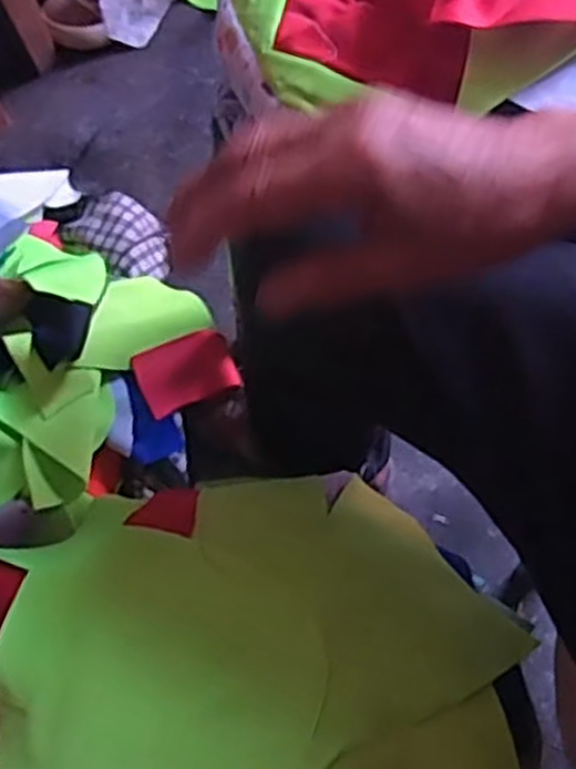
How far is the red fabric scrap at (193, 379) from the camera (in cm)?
80.8
